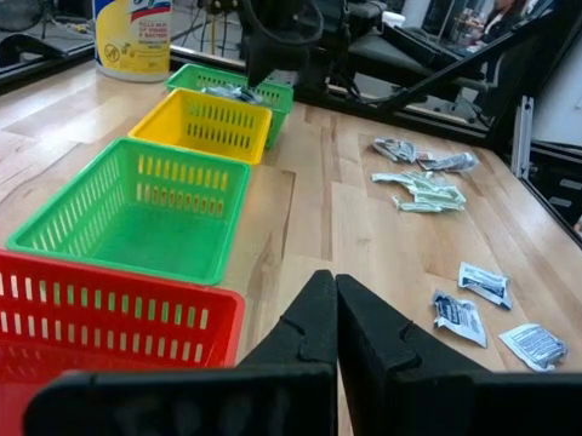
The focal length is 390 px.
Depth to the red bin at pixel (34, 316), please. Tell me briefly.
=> 9.2 inches.
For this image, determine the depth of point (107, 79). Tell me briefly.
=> It's about 25.6 inches away.
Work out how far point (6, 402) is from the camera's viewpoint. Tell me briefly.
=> The camera is 8.6 inches from point (6, 402).
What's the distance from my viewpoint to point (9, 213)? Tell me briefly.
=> 14.2 inches, roughly.
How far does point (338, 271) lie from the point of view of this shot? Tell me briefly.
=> 15.2 inches or so.
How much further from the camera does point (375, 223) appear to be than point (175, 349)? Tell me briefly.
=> That's about 9.1 inches.
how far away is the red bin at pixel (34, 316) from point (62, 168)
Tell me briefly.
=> It's about 9.9 inches.
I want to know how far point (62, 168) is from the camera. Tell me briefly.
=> About 17.2 inches.
